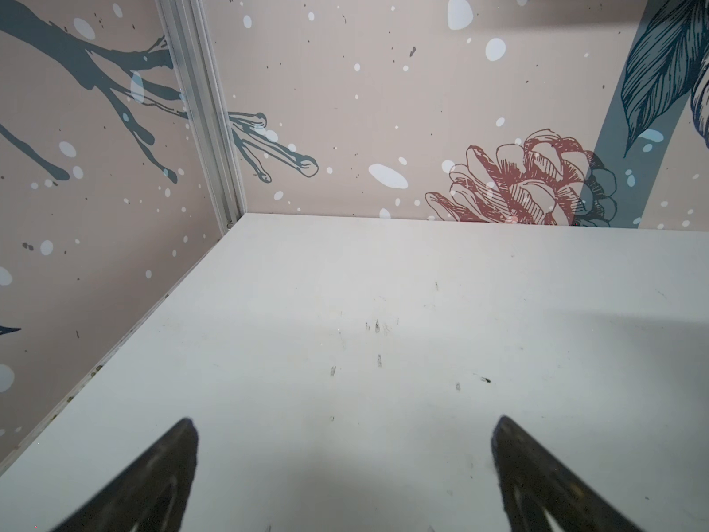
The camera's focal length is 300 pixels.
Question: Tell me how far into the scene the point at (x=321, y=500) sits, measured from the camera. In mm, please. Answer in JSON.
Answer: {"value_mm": 180}

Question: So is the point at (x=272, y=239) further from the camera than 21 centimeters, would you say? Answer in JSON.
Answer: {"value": true}

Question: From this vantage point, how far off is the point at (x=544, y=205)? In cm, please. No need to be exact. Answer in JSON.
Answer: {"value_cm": 46}

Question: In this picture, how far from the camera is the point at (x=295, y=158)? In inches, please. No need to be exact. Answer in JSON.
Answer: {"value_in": 19}

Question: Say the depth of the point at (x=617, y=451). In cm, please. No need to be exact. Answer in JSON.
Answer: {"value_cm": 20}

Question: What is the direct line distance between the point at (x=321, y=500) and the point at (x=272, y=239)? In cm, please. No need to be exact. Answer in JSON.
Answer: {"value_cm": 31}

